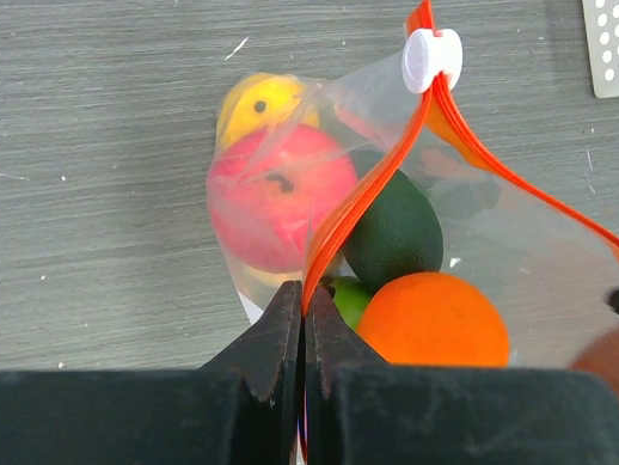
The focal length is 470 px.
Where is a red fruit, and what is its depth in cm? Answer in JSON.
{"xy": [255, 195], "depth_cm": 23.0}
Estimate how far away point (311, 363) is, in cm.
8.5
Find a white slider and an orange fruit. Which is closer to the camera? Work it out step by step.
White slider: pixel (430, 53), depth ~ 11.4 cm
Orange fruit: pixel (428, 318), depth ~ 22.6 cm
Compare the depths: 11.4 < 22.6
Closer to the camera: white slider
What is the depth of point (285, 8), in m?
0.358
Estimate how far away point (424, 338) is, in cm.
22.1
